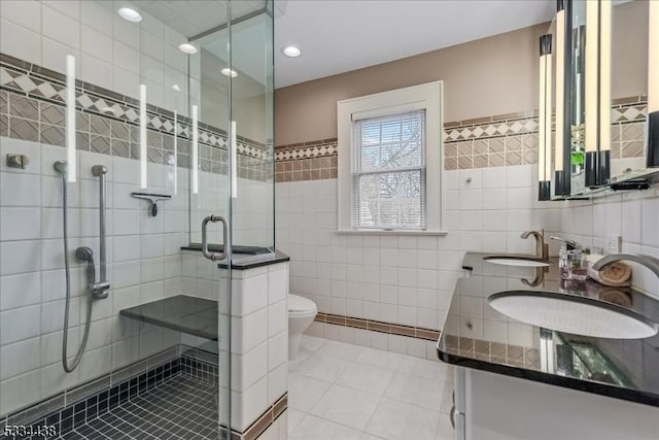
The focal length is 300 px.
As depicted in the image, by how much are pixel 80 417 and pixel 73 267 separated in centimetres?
74

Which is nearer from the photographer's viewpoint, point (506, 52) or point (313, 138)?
point (506, 52)

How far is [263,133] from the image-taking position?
73.5 inches

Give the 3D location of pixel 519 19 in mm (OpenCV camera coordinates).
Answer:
(1285, -1358, 2012)

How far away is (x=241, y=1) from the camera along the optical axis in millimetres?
1742

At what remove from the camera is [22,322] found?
1330 mm

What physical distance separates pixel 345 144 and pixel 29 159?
2.06 metres

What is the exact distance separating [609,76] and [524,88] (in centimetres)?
128

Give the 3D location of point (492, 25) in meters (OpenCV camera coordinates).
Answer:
(1.14, -1.36, 2.08)

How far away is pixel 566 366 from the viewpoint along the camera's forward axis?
555 millimetres

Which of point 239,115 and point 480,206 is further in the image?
point 480,206

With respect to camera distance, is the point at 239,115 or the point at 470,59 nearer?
the point at 239,115

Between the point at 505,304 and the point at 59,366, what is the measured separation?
2.00 m

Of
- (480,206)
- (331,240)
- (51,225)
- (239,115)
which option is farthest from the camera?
(331,240)

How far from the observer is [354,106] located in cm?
265

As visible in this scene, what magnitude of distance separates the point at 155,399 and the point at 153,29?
220cm

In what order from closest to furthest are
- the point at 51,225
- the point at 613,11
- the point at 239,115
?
the point at 613,11 → the point at 51,225 → the point at 239,115

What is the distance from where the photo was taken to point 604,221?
1.37 meters

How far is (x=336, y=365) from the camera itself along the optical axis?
2.29m

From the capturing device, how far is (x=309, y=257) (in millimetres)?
2881

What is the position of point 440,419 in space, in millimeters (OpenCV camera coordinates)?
(613, 1106, 1646)

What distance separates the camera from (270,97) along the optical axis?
177 cm

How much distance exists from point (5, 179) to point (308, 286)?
216 centimetres
